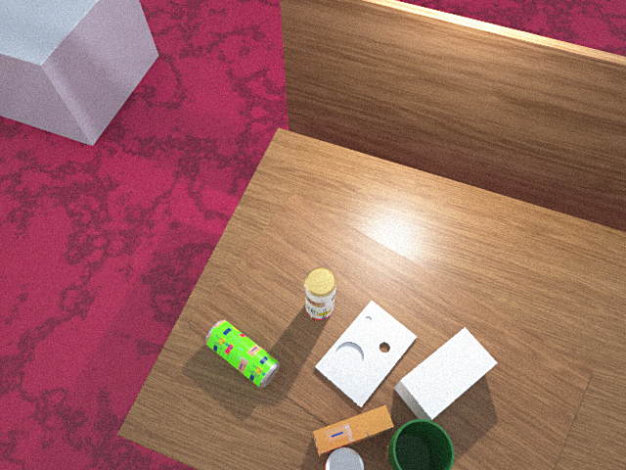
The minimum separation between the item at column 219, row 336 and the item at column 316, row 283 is 0.10 meters.
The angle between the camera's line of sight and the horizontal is 62°.
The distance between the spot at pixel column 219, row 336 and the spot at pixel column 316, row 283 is 0.20 meters.
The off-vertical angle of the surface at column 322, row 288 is 88°.
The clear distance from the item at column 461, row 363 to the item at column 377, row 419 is 0.04 meters.
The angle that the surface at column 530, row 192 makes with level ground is 90°.
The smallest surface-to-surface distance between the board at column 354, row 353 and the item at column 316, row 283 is 0.04 meters.
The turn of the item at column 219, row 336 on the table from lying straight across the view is 37°.
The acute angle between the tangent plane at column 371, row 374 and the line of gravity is 90°.
